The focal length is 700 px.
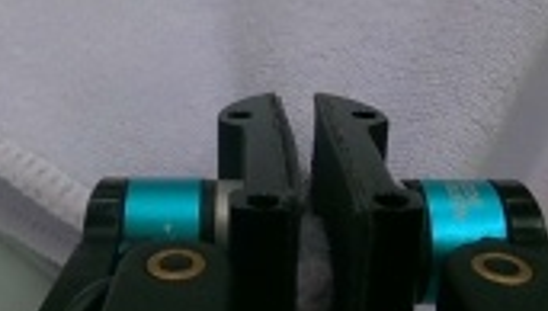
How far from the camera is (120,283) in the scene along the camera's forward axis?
0.068 metres

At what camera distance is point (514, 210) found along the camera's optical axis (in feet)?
0.283

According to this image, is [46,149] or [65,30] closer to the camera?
[46,149]

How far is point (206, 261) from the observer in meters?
0.072

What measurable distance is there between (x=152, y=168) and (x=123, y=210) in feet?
0.178

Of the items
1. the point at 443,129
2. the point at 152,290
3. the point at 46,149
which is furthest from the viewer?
the point at 443,129

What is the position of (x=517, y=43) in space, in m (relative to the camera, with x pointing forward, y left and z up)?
(0.174, -0.059, 0.028)

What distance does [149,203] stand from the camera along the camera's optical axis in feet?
0.282

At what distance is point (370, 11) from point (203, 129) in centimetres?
5.5

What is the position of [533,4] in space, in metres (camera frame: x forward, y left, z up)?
(0.180, -0.066, 0.039)

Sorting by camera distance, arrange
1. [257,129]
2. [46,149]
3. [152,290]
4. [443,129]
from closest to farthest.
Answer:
[152,290]
[257,129]
[46,149]
[443,129]

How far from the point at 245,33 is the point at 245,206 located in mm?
93

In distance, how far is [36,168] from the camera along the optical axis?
11.9 centimetres

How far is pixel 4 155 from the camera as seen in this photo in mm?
120

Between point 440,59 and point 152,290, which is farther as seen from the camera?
point 440,59

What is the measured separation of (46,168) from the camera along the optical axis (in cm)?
11.9

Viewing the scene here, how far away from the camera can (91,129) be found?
0.142 meters

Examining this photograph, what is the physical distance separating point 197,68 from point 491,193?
0.288 feet

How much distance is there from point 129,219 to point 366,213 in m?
0.029

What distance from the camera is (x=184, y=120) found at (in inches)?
5.85

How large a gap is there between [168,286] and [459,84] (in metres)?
0.115

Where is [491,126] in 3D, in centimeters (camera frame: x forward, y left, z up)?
(16.6, -5.1, 0.7)

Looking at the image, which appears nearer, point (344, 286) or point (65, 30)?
point (344, 286)
